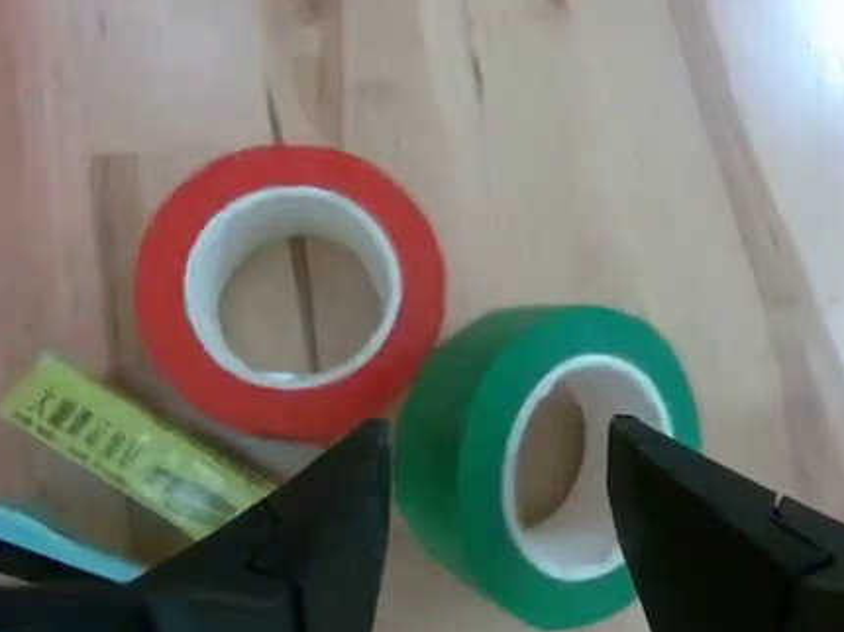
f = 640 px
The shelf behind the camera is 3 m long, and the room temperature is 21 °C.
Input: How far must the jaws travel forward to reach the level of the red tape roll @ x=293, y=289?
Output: Approximately 2.0 in.
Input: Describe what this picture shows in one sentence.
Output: A red tape roll and a green tape roll sit on a wooden surface near a yellow packet with dark printing, with two dark gripper fingers reaching in from the bottom.
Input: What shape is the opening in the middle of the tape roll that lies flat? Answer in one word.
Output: Round
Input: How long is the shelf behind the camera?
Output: The shelf behind the camera is 3 m long.
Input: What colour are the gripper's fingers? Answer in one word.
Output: Black
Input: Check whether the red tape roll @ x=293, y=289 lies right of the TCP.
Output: No.
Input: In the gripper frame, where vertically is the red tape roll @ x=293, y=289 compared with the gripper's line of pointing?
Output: Up: 0.6 in.
